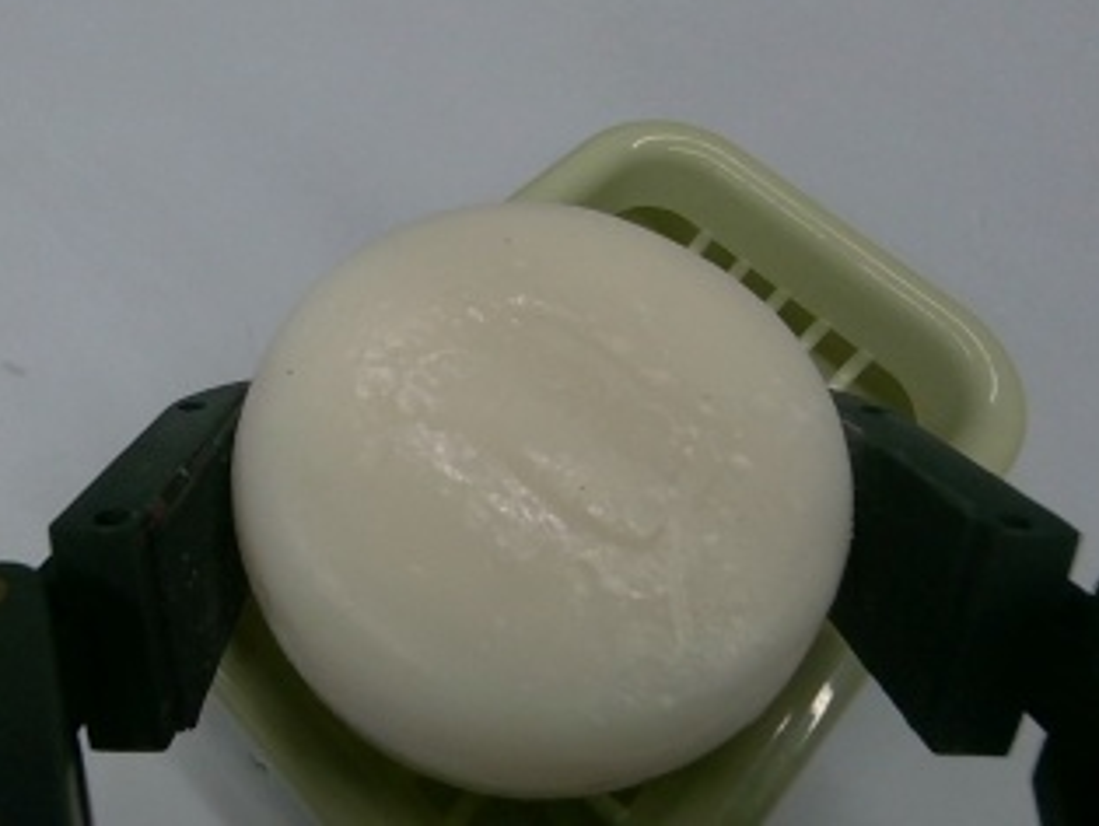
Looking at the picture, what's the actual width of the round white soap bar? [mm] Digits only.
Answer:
59
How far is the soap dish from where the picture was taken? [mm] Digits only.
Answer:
124
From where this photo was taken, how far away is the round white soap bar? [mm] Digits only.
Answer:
70
